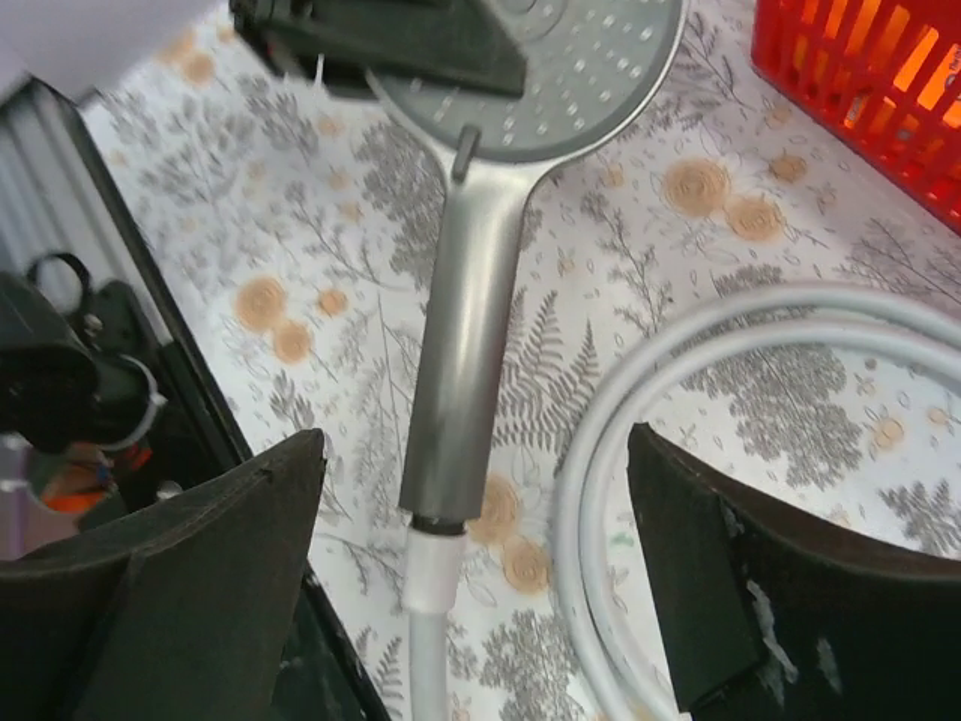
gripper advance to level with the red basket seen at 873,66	220 millimetres
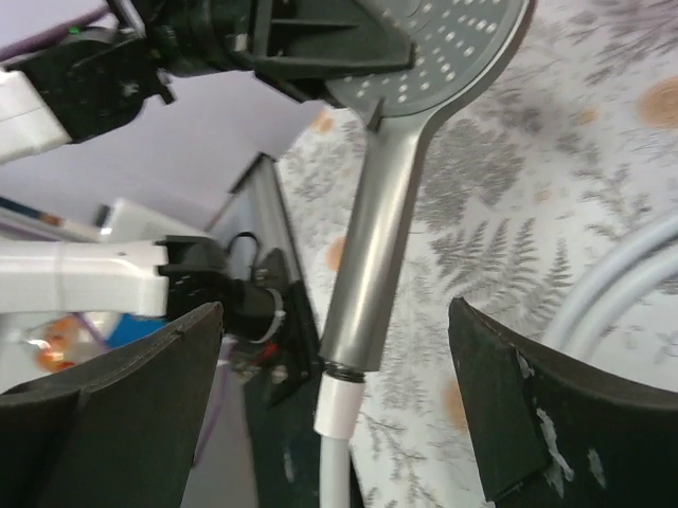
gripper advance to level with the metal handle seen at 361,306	32 millimetres
